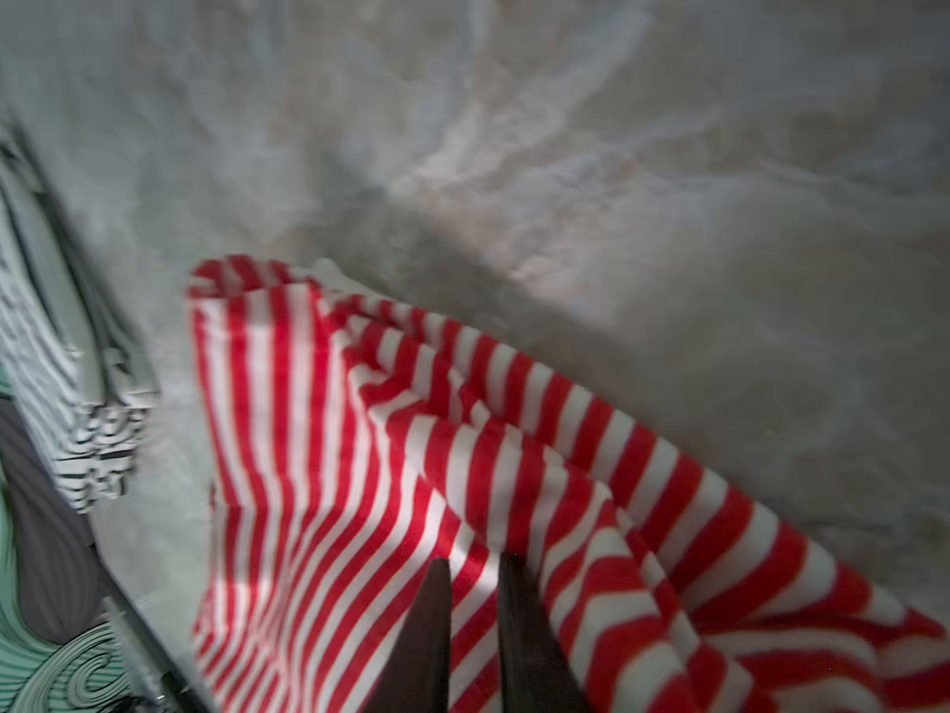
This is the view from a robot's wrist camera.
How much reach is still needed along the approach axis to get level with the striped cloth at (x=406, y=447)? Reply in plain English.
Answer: Projected onto the approach axis, the distance from the fingertips to the striped cloth at (x=406, y=447) comes to 0.6 in.
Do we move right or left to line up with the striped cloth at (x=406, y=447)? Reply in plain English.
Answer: In this image, the striped cloth at (x=406, y=447) sits on the gripper's left.
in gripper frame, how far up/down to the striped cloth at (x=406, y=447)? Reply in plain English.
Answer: The up/down offset of the striped cloth at (x=406, y=447) from the tool axis, in the end effector's frame, is 1.0 in up.
